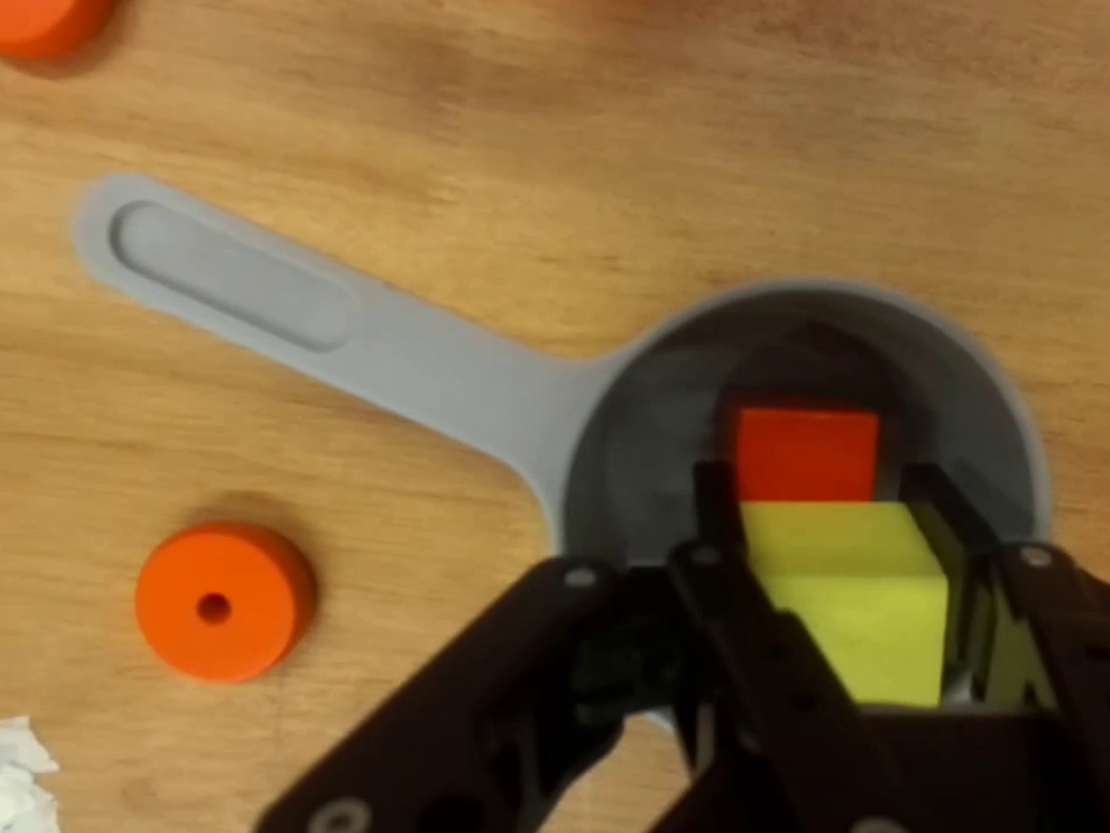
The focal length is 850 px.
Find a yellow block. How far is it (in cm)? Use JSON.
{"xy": [855, 590], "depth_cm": 14.0}
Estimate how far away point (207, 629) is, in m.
0.191
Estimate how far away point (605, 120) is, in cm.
18.8
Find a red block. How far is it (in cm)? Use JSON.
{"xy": [808, 456], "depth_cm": 16.9}
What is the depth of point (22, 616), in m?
0.199
